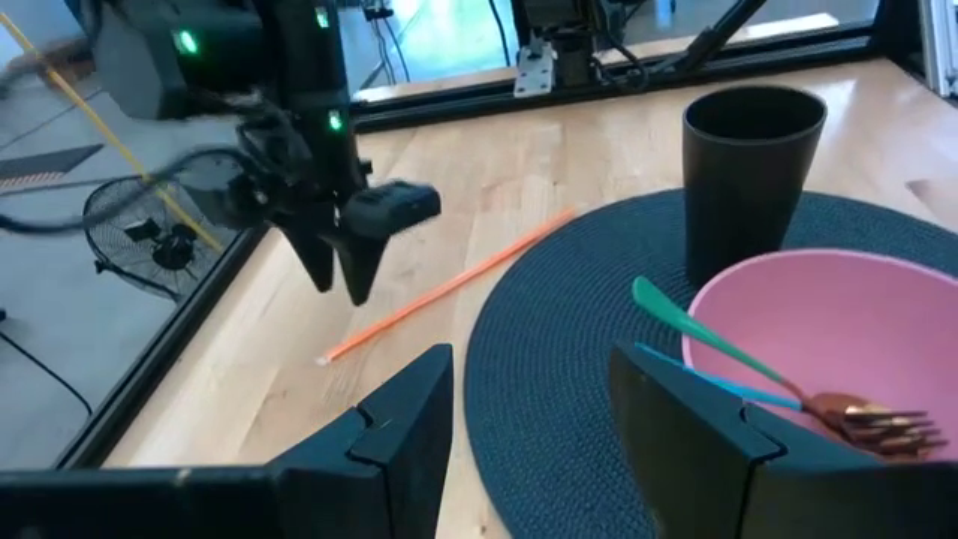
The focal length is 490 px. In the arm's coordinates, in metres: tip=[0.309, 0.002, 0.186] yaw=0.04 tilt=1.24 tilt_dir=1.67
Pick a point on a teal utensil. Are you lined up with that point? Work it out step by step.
Teal utensil: pixel (704, 330)
Going straight down, the gripper lands: below the image
Offset right in the image ≈ 0.086 m
Offset up in the image ≈ 0.104 m
Image right, in the arm's axes = (cos(yaw), sin(yaw)) = (cos(0.04), sin(0.04)) = (0.999, 0.040)
Image up, in the arm's axes = (-sin(yaw), cos(yaw)) = (-0.040, 0.999)
Move = offset right · image right + offset up · image up = 0.086 · (0.999, 0.040) + 0.104 · (-0.040, 0.999) = (0.082, 0.107) m
Goal = tip + move = (0.309, 0.002) + (0.082, 0.107) = (0.391, 0.109) m
Length of the move = √(0.082² + 0.107²) = 0.135 m
Lined up (within 0.02 m)? 0.135 ≥ 0.02, so no
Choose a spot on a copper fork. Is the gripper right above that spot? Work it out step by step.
Copper fork: pixel (859, 427)
Going straight down, the gripper lands: below the image
Offset right in the image ≈ 0.158 m
Offset up in the image ≈ 0.070 m
Image right, in the arm's axes = (cos(yaw), sin(yaw)) = (cos(0.04), sin(0.04)) = (0.999, 0.040)
Image up, in the arm's axes = (-sin(yaw), cos(yaw)) = (-0.040, 0.999)
Move = offset right · image right + offset up · image up = 0.158 · (0.999, 0.040) + 0.070 · (-0.040, 0.999) = (0.155, 0.076) m
Goal = tip + move = (0.309, 0.002) + (0.155, 0.076) = (0.464, 0.078) m
Length of the move = √(0.155² + 0.076²) = 0.173 m
Lined up (within 0.02 m)? 0.173 ≥ 0.02, so no
